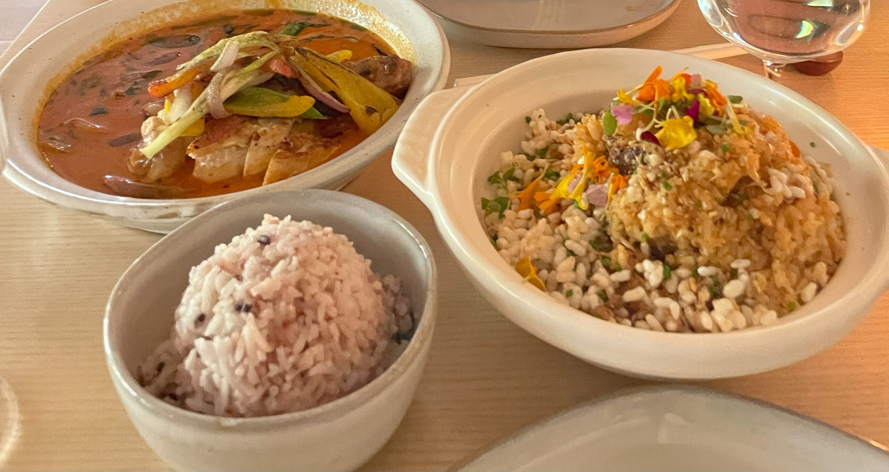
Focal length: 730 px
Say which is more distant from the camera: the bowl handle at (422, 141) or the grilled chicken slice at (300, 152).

The grilled chicken slice is deeper.

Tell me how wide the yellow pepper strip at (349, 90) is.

0.6 inches

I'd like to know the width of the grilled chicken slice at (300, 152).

Approximately 0.7 inches.

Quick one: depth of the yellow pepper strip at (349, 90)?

Somewhere near 13.1 inches.

